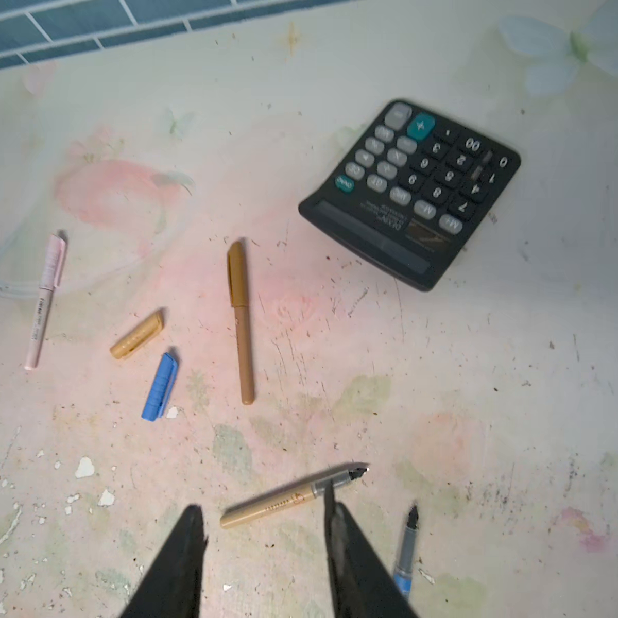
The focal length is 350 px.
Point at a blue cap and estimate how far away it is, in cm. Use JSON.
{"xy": [164, 380], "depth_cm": 31.7}
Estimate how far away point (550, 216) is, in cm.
27.2
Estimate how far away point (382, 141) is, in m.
0.300
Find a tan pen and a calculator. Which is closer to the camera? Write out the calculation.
Tan pen: at (236, 254), depth ~ 32.2 cm
Calculator: at (411, 191), depth ~ 27.9 cm
Comparison: 27.9 < 32.2
Closer: calculator
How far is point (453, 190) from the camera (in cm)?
27.4
